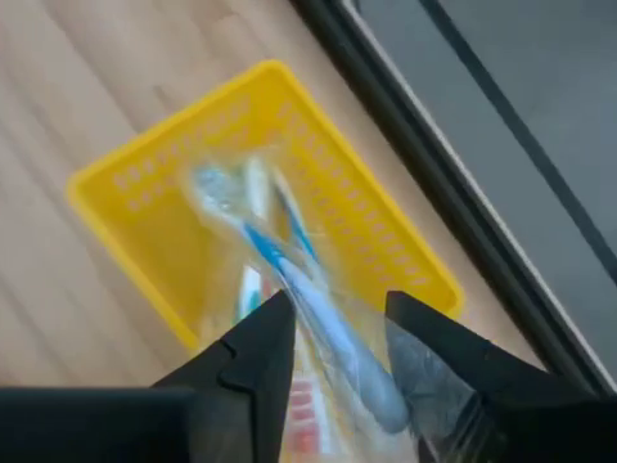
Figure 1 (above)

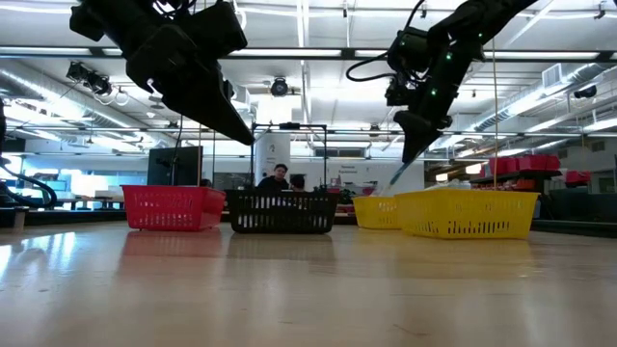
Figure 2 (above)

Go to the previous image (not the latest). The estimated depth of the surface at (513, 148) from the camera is 1380 mm.
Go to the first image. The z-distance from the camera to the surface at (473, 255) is 271 mm.
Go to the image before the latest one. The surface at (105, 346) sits 208 mm from the camera.
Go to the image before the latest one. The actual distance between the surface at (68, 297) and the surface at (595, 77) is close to 1887 mm.
